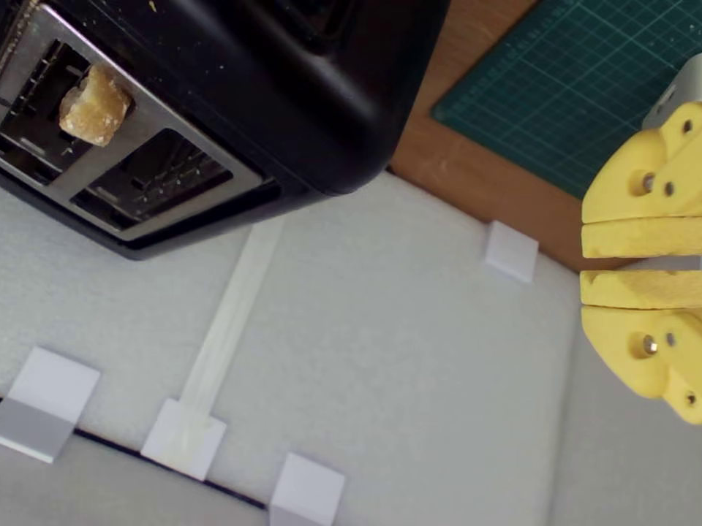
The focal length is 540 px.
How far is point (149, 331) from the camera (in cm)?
59.8
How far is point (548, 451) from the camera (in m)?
0.713
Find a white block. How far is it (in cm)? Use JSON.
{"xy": [510, 245], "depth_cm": 78.0}
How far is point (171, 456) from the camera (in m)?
0.567
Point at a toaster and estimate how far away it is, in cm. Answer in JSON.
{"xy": [266, 85], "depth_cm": 28.4}
